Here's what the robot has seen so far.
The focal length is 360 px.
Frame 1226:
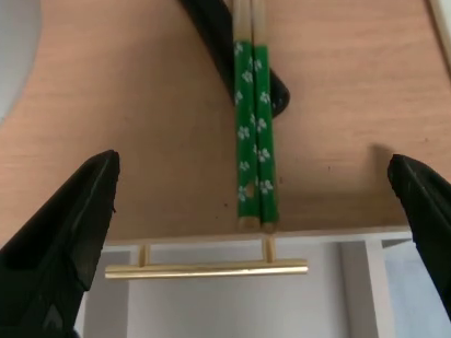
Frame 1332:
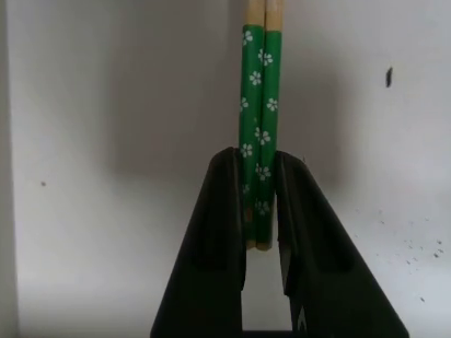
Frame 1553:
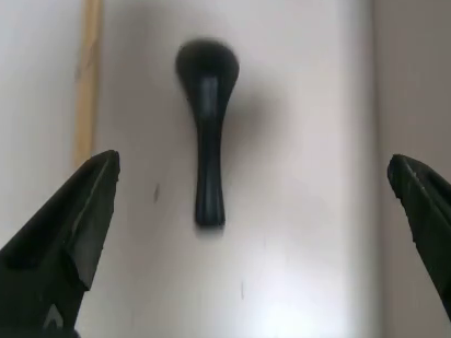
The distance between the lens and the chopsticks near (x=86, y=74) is 25 centimetres.
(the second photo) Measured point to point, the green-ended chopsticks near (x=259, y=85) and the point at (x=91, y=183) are 8 centimetres apart.
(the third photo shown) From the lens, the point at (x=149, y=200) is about 24 centimetres away.
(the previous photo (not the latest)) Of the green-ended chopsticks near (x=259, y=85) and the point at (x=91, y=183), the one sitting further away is the point at (x=91, y=183).
